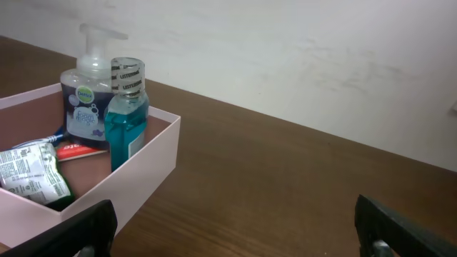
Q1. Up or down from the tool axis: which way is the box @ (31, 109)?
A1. down

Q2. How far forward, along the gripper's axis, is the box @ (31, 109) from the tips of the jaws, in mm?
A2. 219 mm

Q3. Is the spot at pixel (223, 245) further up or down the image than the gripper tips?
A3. down

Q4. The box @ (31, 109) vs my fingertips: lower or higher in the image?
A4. higher

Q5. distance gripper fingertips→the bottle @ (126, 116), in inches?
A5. 6.9 in

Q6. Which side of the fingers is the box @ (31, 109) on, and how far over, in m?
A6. left: 0.267 m

